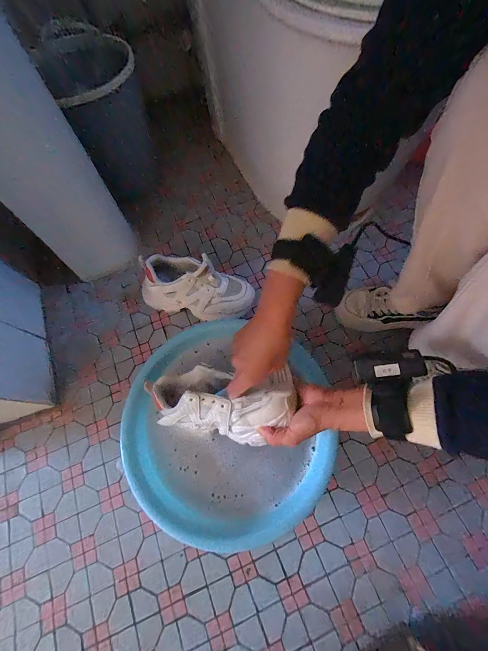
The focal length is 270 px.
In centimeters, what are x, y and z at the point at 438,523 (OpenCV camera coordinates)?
(33.5, 34.2, 46.8)

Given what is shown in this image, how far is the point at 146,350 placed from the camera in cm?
61.0

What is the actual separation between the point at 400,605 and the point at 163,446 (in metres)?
0.447

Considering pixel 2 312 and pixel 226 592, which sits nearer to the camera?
pixel 226 592

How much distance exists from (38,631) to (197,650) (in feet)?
0.850

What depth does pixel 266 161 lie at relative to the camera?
662 millimetres

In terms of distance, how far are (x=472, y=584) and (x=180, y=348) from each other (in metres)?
0.612

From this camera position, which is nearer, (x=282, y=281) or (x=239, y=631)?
(x=282, y=281)

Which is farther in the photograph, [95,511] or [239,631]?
[95,511]

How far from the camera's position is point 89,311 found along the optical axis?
621 millimetres

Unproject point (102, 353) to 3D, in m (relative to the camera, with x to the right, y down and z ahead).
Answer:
(-0.314, 0.062, 0.600)

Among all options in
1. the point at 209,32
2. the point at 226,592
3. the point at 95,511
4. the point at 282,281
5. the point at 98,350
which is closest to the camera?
the point at 282,281

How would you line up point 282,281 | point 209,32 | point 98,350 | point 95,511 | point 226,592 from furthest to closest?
point 98,350 → point 95,511 → point 226,592 → point 209,32 → point 282,281

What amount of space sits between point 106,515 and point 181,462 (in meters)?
0.184

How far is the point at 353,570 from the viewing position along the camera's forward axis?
1.472 ft

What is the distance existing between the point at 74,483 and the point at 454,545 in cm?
67.5

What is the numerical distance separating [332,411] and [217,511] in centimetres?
24.9

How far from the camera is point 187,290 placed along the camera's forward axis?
0.566m

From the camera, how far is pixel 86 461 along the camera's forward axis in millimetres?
526

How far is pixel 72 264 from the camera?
0.615 metres

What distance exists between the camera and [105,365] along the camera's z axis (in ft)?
1.942

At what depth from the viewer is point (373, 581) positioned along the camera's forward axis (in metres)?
0.440

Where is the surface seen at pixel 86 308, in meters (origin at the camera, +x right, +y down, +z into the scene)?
(-0.359, -0.039, 0.621)
